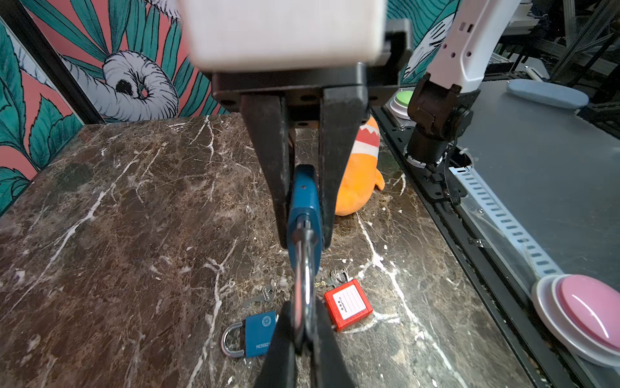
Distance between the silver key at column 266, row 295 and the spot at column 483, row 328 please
10.3 in.
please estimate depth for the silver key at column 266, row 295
10.9 in.
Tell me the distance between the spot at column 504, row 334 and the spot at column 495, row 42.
13.4 in.
